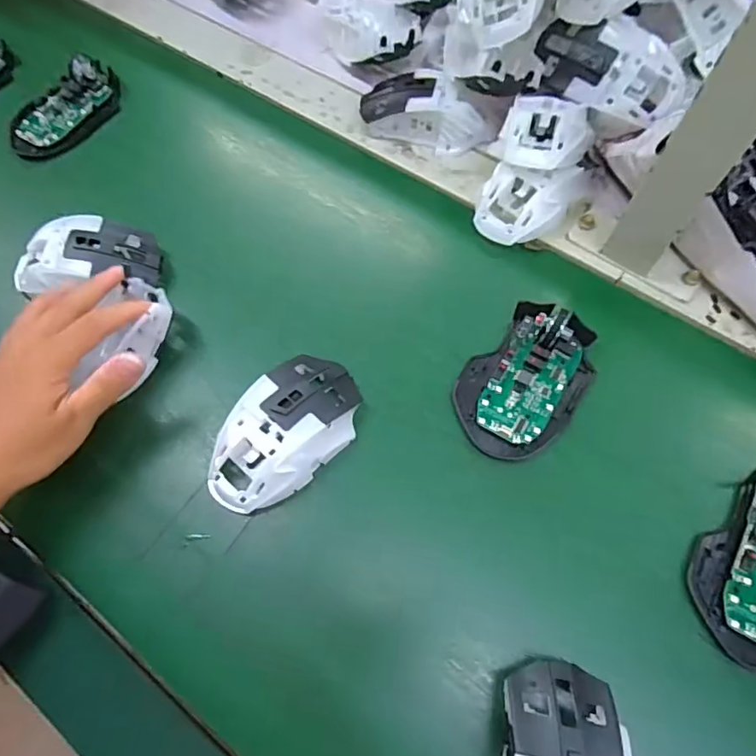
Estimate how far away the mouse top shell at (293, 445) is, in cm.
32.6
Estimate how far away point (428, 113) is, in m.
0.407
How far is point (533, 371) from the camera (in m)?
0.322
